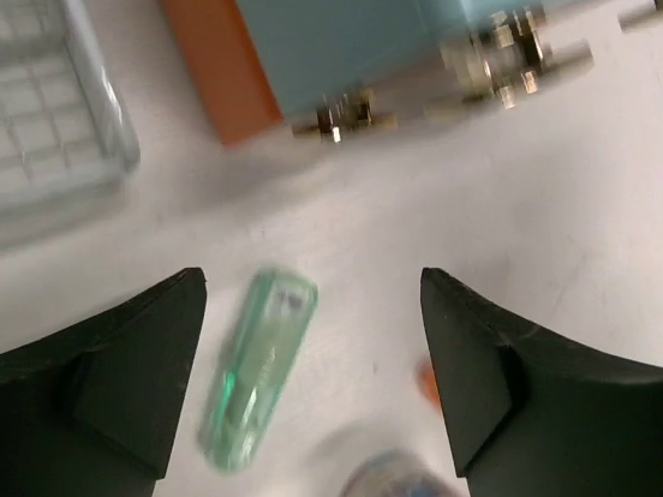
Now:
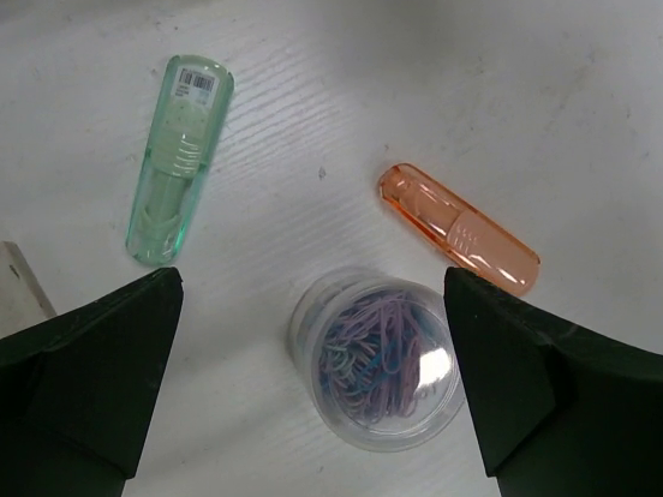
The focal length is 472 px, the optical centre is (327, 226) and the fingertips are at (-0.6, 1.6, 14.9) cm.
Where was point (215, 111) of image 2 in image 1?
[301, 326]
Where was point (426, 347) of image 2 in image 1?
out of view
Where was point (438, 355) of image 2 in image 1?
out of view
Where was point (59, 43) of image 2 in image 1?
[150, 245]
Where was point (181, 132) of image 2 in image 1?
[269, 349]
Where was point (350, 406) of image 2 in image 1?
out of view
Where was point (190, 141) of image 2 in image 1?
[275, 356]
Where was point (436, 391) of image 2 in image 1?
out of view
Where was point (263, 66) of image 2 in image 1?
[340, 277]
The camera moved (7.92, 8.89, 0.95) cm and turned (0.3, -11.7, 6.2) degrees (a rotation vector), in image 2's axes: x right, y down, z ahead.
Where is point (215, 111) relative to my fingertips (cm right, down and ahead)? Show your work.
Match in image 1: (301, 326)
Lens distortion: small
Corrected for the turn = (301, 326) rotated by (-0.3, 11.7, -6.2) degrees = (409, 327)
Disparity in y = 327 − 111 = 216 px
Pixels from centre = 327 − 226 = 101 px
Depth = (focal length × move down − pixels from centre × move ahead) ÷ disparity = (472 × 8.89 − 101 × 0.95) ÷ 216 = (4196.08 − 95.95) ÷ 216 = 4100.13 ÷ 216 = 19.0 cm
Right of the camera = (x − centre x) × depth ÷ focal length = (215 − 327) × 19.0 ÷ 472 = -4.5 cm
Down from the camera = (y − centre y) × depth ÷ focal length = (111 − 226) × 19.0 ÷ 472 = -4.6 cm
Offset = (right, down, depth) − fingertips = (-4.5, -4.6, 19.0) − (-0.6, 1.6, 14.9) = (-3.9, -6.2, 4.1) cm
Would the fingertips close on that exact spot? no
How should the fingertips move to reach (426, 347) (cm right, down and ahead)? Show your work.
Match in image 1: out of view, so can't triangulate
Estimated depth ≈ 17.0 cm
Right of the camera = (x − centre x) × depth ÷ focal length = (426 − 327) × 17.0 ÷ 472 = 3.6 cm
Down from the camera = (y − centre y) × depth ÷ focal length = (347 − 226) × 17.0 ÷ 472 = 4.4 cm
Offset = (right, down, depth) − fingertips = (3.6, 4.4, 17.0) − (-0.6, 1.6, 14.9) = (4.2, 2.8, 2.1) cm
Would the fingertips close on that exact spot? no
